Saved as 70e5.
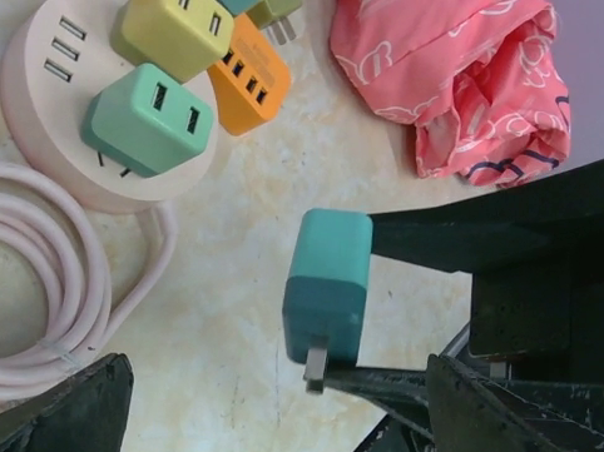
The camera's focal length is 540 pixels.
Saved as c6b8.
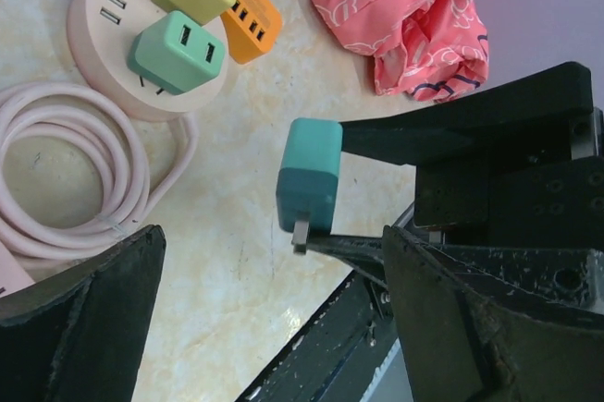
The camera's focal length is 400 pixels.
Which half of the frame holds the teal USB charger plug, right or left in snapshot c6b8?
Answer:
left
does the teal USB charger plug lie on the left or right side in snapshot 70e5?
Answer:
left
